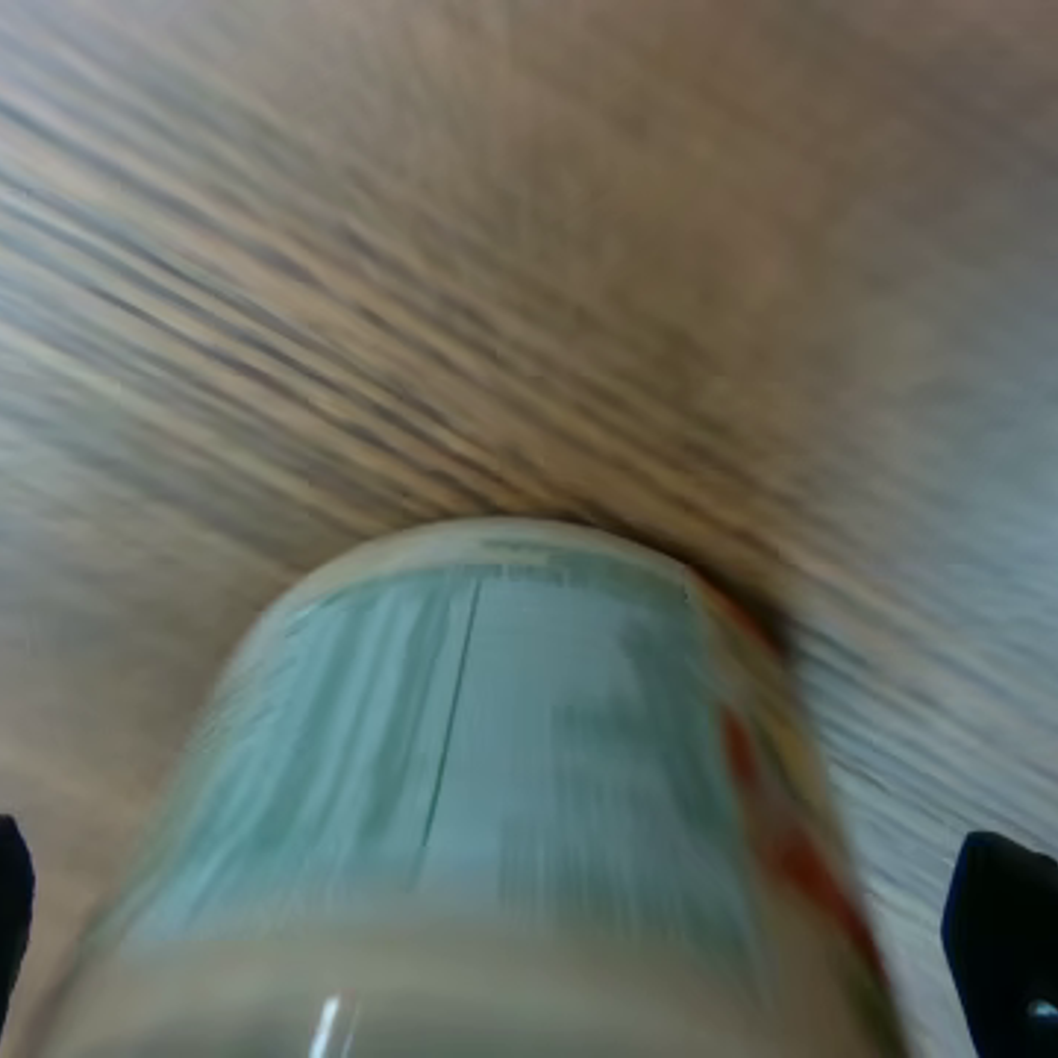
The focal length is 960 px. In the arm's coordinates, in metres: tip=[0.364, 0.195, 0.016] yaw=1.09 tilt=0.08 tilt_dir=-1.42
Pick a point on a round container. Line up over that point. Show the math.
Round container: at (492, 856)
Spot straight below the gripper: (500, 721)
Error right in the image ≈ 0.002 m
Error up in the image ≈ 0.022 m (measured parallel to the ground, though from here the point appears below the landing spot)
Image right, in the arm's axes = (cos(yaw), sin(yaw)) = (cos(1.09), sin(1.09)) = (0.462, 0.887)
Image up, in the arm's axes = (-sin(yaw), cos(yaw)) = (-0.887, 0.462)
Move = error right × image right + error up × image up = 0.002 × (0.462, 0.887) + 0.022 × (-0.887, 0.462) = (-0.019, 0.012) m
Target = tip + move = (0.364, 0.195) + (-0.019, 0.012) = (0.345, 0.207) m
Length of the move = √((-0.019)² + 0.012²) = 0.022 m
Lined up already (within 0.02 m)? 0.022 ≥ 0.02, so no
